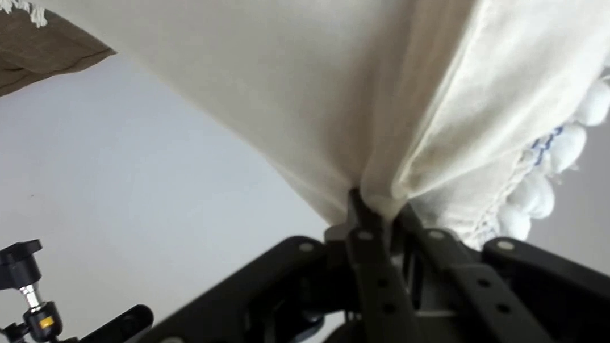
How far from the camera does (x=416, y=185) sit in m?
0.15

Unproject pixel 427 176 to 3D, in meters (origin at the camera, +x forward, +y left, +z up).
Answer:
(0.151, -0.044, -0.002)

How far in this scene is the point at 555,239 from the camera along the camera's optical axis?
834 mm

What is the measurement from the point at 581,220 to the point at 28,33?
1102 millimetres

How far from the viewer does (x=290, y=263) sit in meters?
0.11

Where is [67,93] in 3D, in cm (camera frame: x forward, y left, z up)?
(110.5, 63.7, 21.0)

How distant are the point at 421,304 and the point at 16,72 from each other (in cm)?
105.3

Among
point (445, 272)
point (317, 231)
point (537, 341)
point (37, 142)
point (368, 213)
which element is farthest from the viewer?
point (37, 142)

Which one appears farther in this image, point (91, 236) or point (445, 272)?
point (91, 236)

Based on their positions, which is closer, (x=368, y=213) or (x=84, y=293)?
(x=368, y=213)

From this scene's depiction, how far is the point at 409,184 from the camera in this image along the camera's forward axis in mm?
152

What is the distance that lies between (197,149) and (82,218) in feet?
1.43

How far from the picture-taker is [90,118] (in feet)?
3.62

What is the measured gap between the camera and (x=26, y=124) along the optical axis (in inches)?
45.67

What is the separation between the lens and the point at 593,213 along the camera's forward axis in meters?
0.81

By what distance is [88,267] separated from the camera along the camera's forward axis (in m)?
1.22

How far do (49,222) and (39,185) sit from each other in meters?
0.11
